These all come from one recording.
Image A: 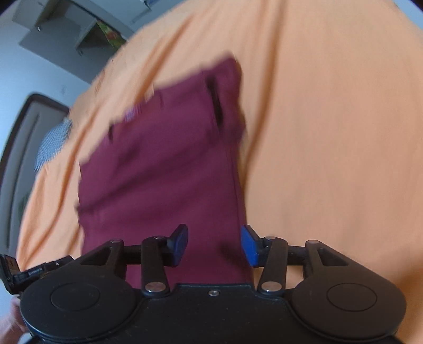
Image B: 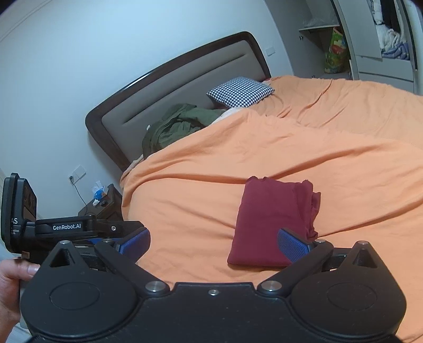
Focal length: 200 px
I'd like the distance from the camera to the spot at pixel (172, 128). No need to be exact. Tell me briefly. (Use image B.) 127 cm.
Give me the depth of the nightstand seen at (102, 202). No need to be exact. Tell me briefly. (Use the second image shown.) Looks like 142 cm.
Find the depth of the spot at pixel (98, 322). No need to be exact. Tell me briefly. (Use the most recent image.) The spot at pixel (98, 322) sits about 4 cm away.
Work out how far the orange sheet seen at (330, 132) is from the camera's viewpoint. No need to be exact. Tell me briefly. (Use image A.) The camera is 17 cm from the orange sheet seen at (330, 132).
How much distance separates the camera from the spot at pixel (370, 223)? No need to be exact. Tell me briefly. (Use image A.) Somewhere near 13 cm.
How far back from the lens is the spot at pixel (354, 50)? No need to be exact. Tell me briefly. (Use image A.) Around 15 cm.
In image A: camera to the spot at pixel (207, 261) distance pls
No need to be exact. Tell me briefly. 20 cm.
